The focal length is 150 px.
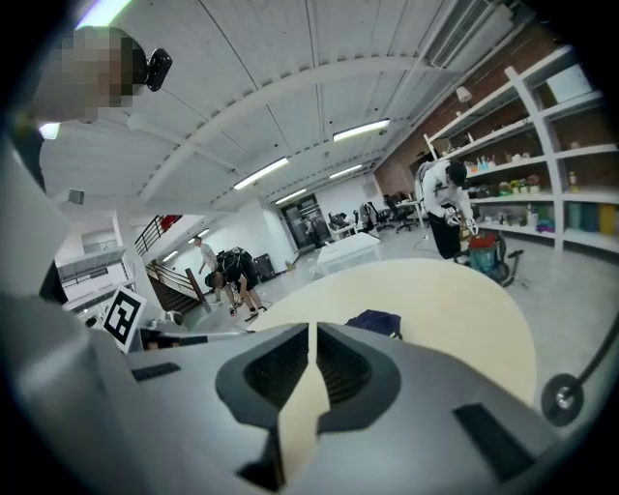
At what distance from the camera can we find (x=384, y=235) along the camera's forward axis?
4.204 metres

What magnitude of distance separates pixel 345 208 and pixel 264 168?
305.7 centimetres

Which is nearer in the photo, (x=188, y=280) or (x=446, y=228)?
(x=446, y=228)

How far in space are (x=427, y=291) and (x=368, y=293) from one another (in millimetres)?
231

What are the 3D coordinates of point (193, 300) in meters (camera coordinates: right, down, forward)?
(-3.907, 1.676, 3.993)

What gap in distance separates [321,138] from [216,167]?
7.604 feet

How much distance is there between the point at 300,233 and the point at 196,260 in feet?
12.399

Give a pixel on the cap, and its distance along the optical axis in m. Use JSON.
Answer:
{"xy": [375, 322], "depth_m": 0.334}

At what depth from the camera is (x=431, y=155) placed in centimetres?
226.8

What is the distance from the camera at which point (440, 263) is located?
498 mm

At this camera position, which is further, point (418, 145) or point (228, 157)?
point (418, 145)

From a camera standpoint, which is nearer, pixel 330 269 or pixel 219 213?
pixel 330 269

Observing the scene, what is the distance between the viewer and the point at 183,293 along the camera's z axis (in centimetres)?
407.9

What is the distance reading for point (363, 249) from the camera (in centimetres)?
123.2

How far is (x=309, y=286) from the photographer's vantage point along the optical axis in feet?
2.901

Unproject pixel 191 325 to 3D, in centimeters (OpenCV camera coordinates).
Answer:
(-272.1, 171.2, 255.7)

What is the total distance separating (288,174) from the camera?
403.9cm

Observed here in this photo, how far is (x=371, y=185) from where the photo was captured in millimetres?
4642
